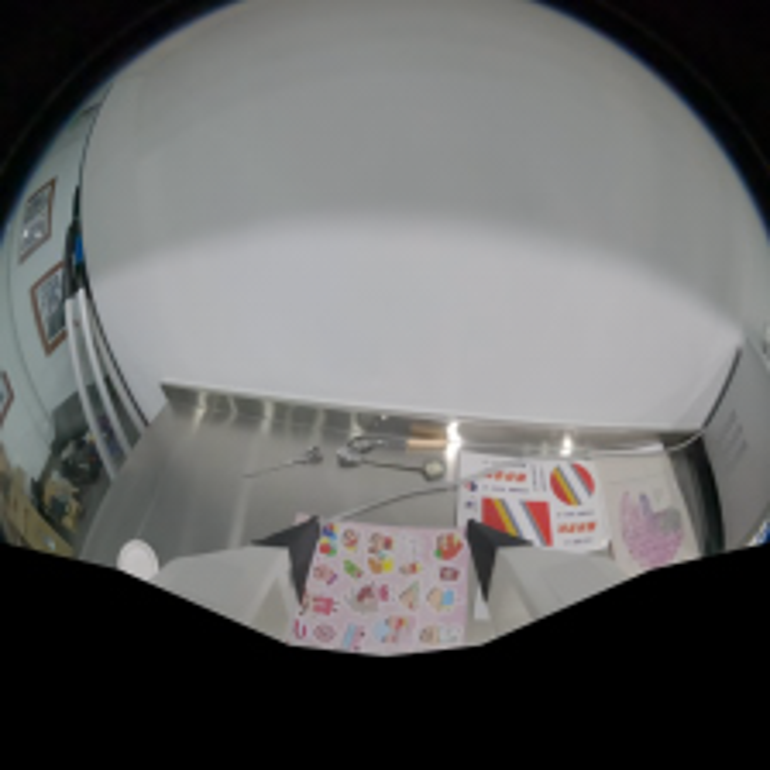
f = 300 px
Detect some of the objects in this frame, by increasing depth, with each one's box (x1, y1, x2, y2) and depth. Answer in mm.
- metal utensil: [337, 447, 447, 481], 405 mm
- metal utensil: [244, 447, 323, 478], 417 mm
- metal utensil: [347, 433, 447, 454], 429 mm

